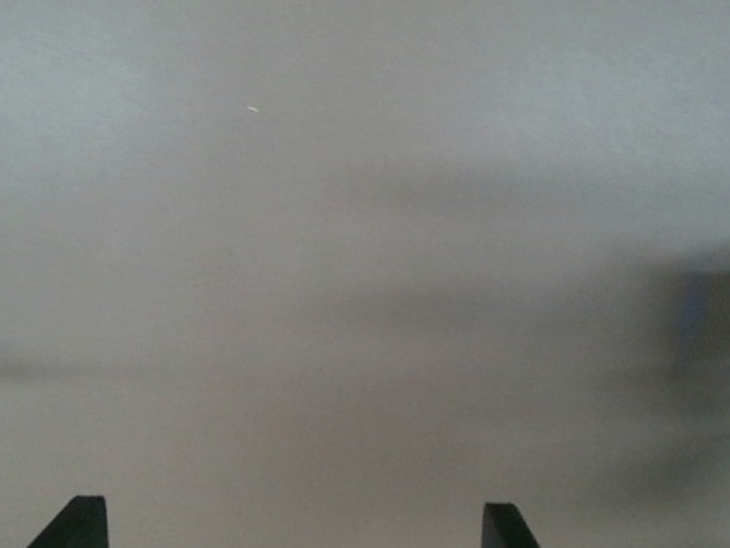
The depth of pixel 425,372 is 56 centimeters.
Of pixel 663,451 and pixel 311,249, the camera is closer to pixel 311,249.
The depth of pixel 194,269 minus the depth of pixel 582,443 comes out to -9 centimeters.
